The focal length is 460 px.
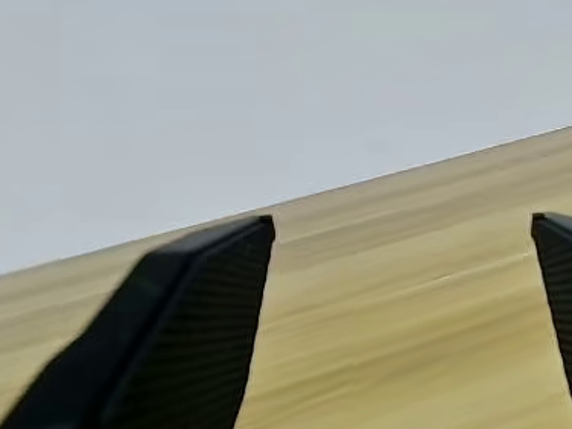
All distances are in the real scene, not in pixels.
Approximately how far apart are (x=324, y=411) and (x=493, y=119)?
1.546 ft

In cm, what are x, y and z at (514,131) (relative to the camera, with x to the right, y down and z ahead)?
(31.6, -11.5, 59.4)

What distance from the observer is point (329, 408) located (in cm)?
27.6

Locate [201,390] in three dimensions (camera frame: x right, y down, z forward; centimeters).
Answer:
(-1.2, 2.6, 7.2)

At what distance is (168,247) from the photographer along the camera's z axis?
3.00 inches

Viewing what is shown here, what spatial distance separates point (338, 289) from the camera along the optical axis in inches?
15.45

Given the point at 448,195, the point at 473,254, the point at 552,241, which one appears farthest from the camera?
the point at 448,195

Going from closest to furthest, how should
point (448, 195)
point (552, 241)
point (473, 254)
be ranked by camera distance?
point (552, 241), point (473, 254), point (448, 195)

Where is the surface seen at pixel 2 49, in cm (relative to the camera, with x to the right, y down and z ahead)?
(-28.8, -17.1, 53.0)

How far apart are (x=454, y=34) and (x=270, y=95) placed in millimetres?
239

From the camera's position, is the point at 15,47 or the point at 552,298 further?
the point at 15,47

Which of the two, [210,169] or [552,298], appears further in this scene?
[210,169]

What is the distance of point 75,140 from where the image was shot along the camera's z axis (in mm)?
568

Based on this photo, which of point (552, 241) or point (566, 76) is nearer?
point (552, 241)

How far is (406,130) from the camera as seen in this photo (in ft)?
1.929

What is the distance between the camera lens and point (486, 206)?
0.468 m

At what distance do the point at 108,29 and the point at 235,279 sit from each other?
0.524 metres

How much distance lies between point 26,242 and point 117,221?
10.4 centimetres

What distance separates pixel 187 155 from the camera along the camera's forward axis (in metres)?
0.582

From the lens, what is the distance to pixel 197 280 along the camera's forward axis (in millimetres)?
70

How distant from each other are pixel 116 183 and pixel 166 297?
0.555 m

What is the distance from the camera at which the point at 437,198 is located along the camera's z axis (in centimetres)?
52.0

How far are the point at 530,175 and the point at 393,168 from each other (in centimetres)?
17.7
